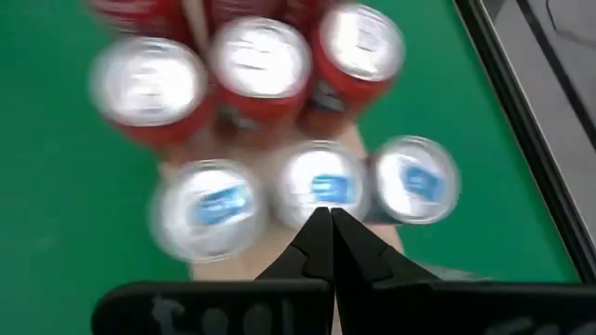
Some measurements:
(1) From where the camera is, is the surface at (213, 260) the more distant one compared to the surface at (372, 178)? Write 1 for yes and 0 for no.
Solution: 0
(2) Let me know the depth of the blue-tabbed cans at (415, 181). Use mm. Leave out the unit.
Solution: 170
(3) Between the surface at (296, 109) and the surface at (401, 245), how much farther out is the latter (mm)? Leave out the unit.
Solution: 152
